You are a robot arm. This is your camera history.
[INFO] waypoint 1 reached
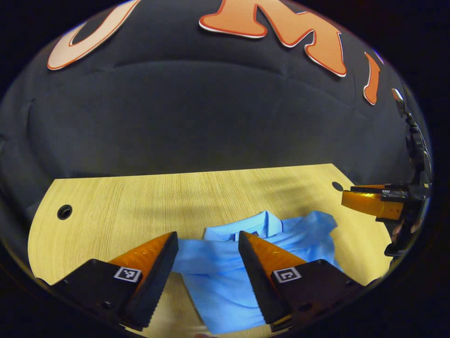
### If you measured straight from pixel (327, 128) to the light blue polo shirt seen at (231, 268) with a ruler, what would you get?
Around 47.1cm.

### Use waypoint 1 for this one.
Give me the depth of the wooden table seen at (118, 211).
I'd estimate 25.4cm.

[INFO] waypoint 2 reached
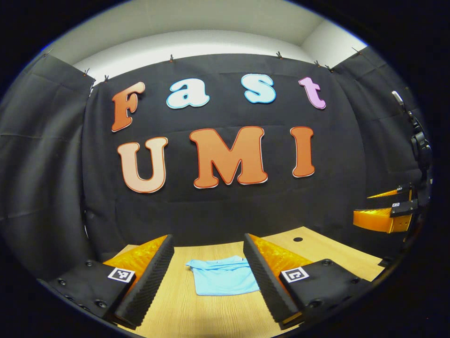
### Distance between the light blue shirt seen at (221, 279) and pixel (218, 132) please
Estimated: 73.6cm.

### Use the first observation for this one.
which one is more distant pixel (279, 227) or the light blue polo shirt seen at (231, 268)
I think pixel (279, 227).

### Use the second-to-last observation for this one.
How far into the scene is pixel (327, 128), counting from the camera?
Roughly 36.3cm from the viewpoint.

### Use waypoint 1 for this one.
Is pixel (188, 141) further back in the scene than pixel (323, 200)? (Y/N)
N

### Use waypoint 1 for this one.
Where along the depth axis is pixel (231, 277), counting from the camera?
I'd estimate 17.8cm.

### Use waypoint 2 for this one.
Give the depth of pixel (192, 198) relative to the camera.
The camera is 72.0cm from pixel (192, 198).

